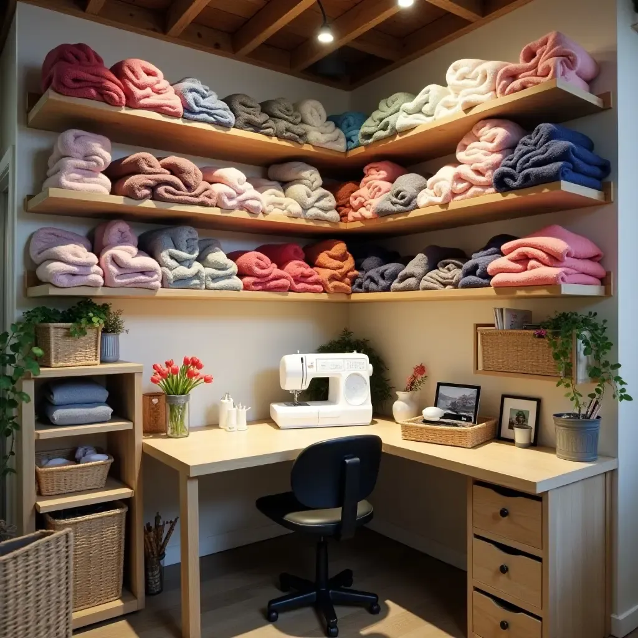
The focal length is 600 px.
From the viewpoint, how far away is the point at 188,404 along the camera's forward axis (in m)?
2.66

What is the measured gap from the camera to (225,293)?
2.64 metres

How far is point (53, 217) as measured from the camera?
8.38 feet

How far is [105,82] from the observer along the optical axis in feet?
7.49

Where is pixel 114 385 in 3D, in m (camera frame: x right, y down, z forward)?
(-0.89, 0.29, 2.64)

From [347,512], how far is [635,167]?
66.9 inches

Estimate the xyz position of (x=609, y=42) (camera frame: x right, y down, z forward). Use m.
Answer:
(1.08, -1.03, 2.25)

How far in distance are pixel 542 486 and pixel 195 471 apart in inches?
45.5

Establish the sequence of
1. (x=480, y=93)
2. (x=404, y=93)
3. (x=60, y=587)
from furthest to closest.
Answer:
1. (x=404, y=93)
2. (x=480, y=93)
3. (x=60, y=587)

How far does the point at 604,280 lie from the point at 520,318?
340 mm

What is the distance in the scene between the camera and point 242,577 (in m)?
2.75

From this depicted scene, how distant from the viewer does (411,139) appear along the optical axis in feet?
8.77

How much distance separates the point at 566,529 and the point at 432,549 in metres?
1.11

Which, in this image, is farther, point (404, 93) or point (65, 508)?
point (404, 93)

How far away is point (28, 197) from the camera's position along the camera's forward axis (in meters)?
2.47

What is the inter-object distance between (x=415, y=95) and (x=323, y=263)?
949 mm

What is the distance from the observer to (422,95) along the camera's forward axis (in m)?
2.62

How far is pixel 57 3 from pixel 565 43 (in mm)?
2044

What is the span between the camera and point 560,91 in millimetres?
2094

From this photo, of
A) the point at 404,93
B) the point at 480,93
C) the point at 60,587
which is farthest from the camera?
the point at 404,93

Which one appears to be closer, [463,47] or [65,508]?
[65,508]

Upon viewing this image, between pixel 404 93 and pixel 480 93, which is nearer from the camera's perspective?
pixel 480 93

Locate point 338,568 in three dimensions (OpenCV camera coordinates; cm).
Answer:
(9, 118, 286)
